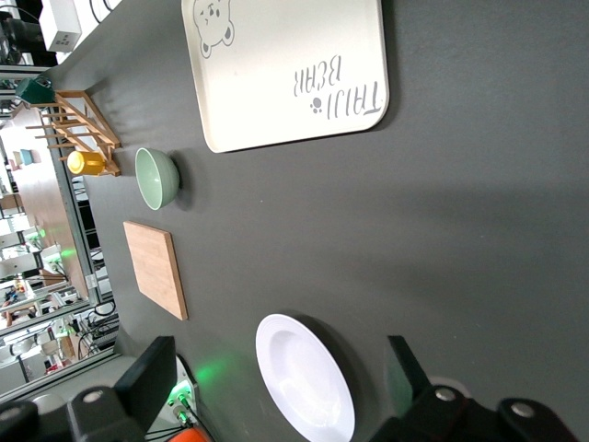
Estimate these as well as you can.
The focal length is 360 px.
Input: Looking at this photo, what's the depth of the spot at (459, 55)? Reply in plain English.
Output: The spot at (459, 55) sits about 12.0 inches away.
Input: Determine whether the spot at (210, 63) or the spot at (533, 344) is closer to the camera. Reply in plain English.
Output: Going with the spot at (533, 344).
Input: which one closer to camera, the spot at (403, 234) or the spot at (102, 113)? Reply in plain English.
Output: The spot at (403, 234) sits closer.
Input: Measure the spot at (459, 55) to the spot at (403, 234), straight line. Reply in plain English.
Output: I get 7.1 inches.
Input: For this image, determine the depth of the spot at (322, 323). Reply in plain English.
Output: About 20.9 inches from the camera.
